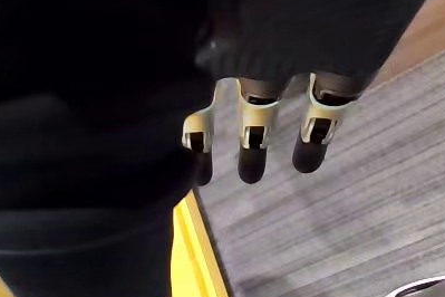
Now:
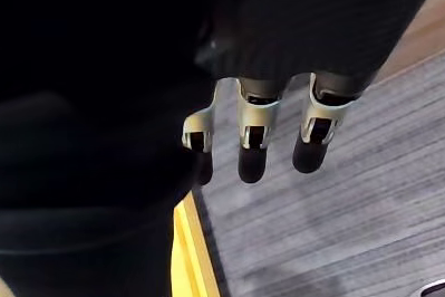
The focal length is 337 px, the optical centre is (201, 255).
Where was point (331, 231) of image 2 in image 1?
[339, 238]
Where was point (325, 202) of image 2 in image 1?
[330, 209]
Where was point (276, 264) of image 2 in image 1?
[284, 273]
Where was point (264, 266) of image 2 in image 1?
[273, 276]
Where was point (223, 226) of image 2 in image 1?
[227, 237]
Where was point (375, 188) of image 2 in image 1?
[381, 192]
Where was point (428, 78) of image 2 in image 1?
[427, 81]
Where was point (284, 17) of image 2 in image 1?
on the gripper
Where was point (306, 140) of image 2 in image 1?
on the gripper
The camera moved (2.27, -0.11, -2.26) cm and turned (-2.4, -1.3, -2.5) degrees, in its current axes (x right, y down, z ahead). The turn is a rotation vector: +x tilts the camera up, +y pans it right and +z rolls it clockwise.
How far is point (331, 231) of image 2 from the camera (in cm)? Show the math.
In image 1: (339, 238)
Lens distortion: small
With the camera's turn undone = (339, 238) rotated by (2.4, 1.3, 2.5) degrees = (349, 230)
Shift in x = 349 − 331 = 18 px
Pixels from centre = 349 − 201 = 148 px
Depth = (focal length × move right − pixels from centre × move ahead) / shift = (337 × 2.27 − 148 × (-2.26)) / 18 = (764.99 − (-334.48)) / 18 = 1099.47 / 18 = 61.1 cm
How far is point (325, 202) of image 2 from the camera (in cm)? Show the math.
In image 1: (330, 209)
Lens distortion: small
With the camera's turn undone = (330, 209) rotated by (2.4, 1.3, 2.5) degrees = (342, 200)
Shift in x = 342 − 325 = 17 px
Pixels from centre = 342 − 201 = 141 px
Depth = (focal length × move right − pixels from centre × move ahead) / shift = (337 × 2.27 − 141 × (-2.26)) / 17 = (764.99 − (-318.66)) / 17 = 1083.65 / 17 = 63.7 cm
